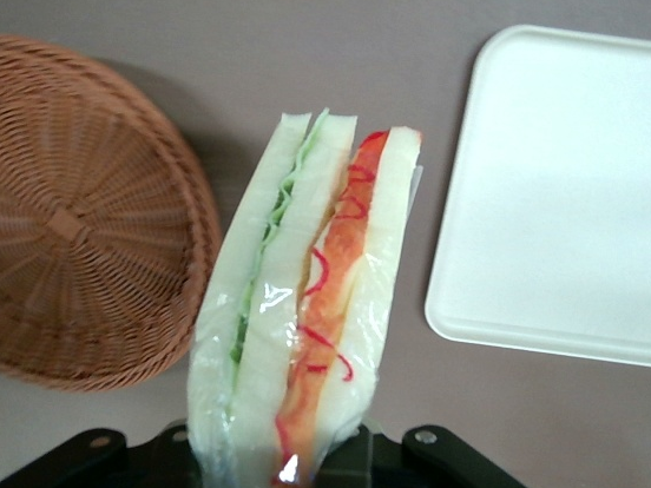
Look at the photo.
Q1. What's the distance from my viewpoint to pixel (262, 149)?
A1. 38.4 centimetres

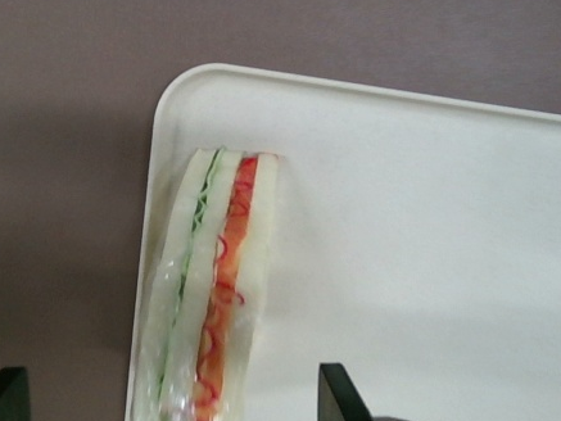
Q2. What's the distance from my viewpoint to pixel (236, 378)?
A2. 22.1 centimetres

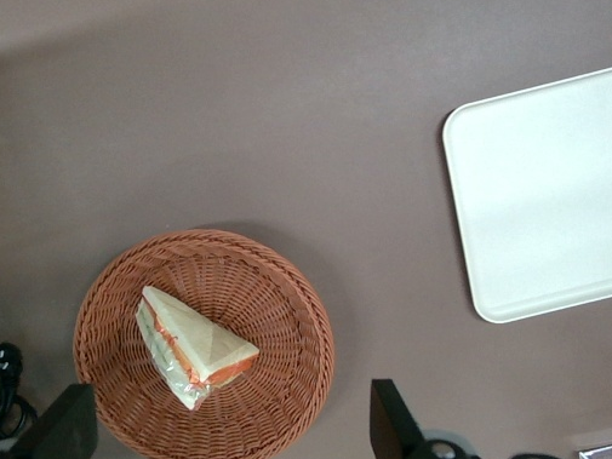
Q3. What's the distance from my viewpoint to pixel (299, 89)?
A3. 52.5 centimetres

